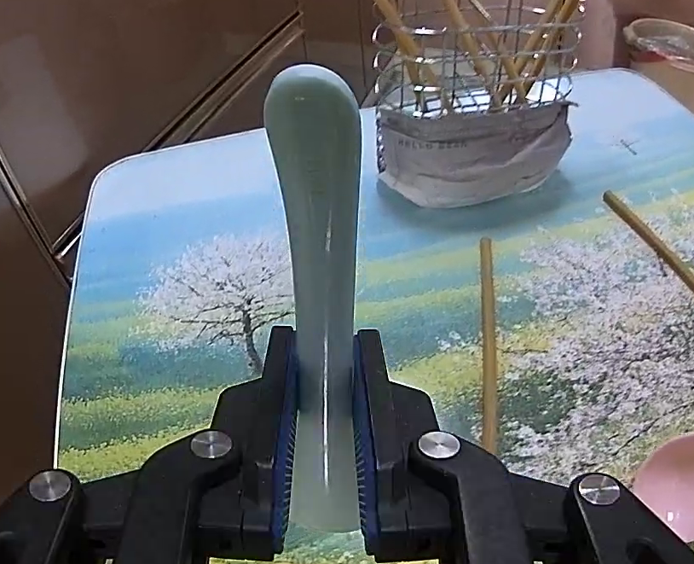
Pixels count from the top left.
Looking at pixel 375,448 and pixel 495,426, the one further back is pixel 495,426.
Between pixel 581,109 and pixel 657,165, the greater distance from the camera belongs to pixel 581,109.
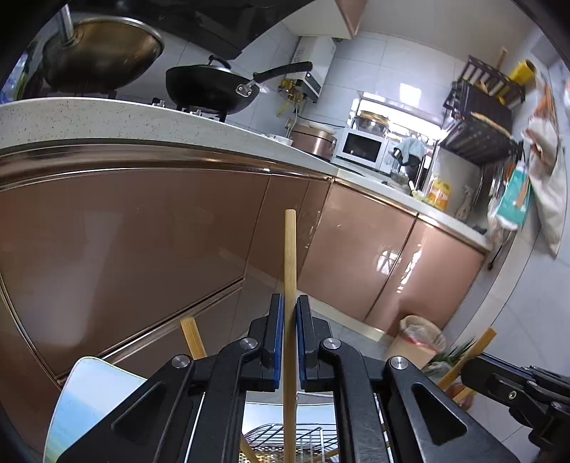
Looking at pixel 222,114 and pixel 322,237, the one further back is pixel 322,237.
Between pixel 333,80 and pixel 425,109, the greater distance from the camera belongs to pixel 333,80.
